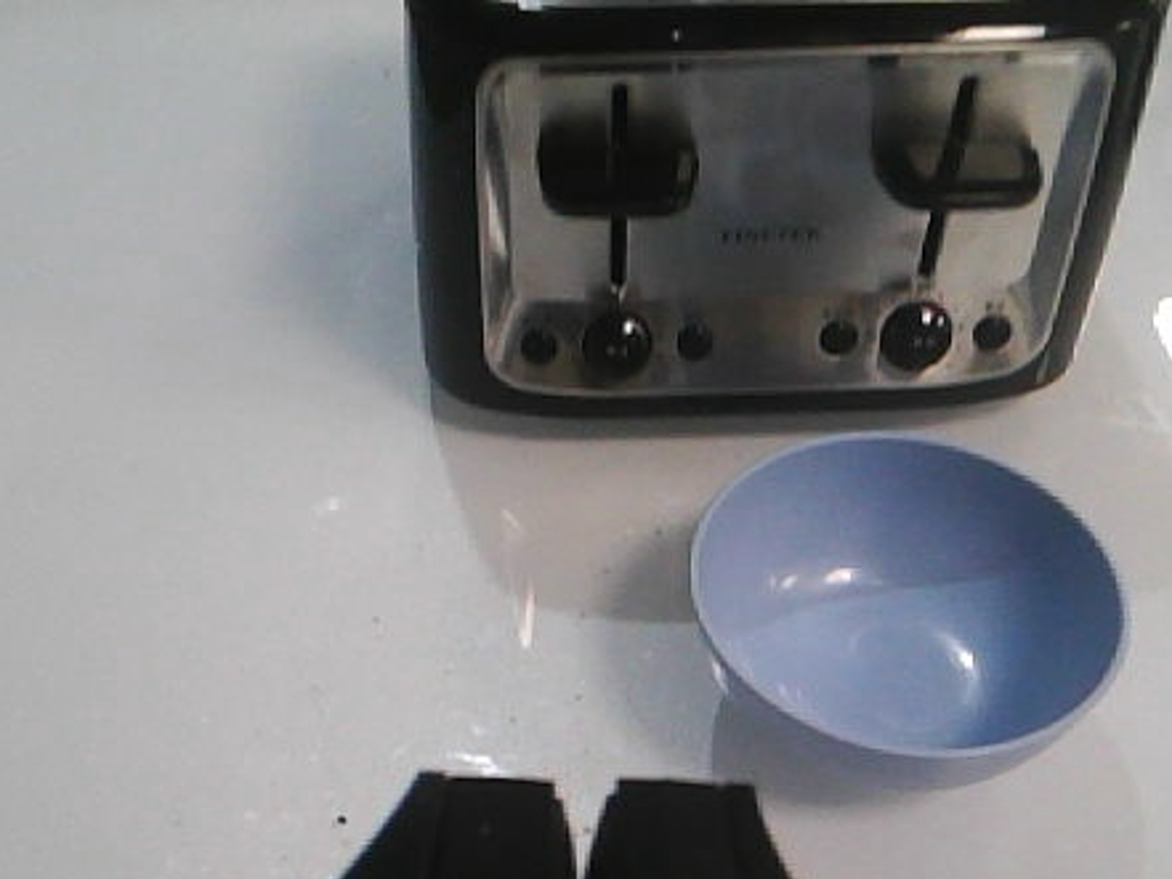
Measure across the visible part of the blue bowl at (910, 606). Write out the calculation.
True span ≈ 13.3 cm
Edge pixels: (700, 528), (1114, 666)
Span in the image = √((1114 − 700)² + (666 − 528)²) = 436 px
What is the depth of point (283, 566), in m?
0.489
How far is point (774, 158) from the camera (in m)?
0.447
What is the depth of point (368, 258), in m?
0.617
